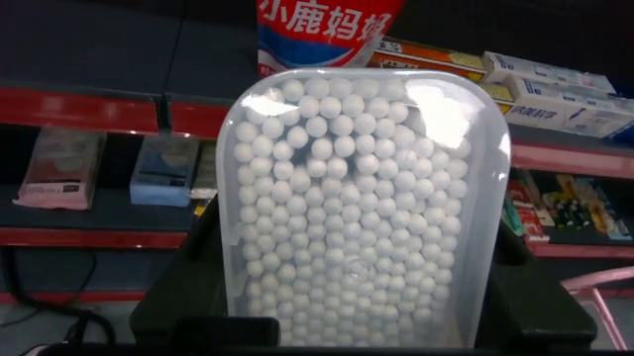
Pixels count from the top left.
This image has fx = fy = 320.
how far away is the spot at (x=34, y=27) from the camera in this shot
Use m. 0.368
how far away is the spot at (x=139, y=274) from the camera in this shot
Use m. 0.991
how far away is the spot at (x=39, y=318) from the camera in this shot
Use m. 1.003
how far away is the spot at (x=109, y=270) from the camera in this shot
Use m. 0.984
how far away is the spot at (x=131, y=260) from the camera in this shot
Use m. 1.000
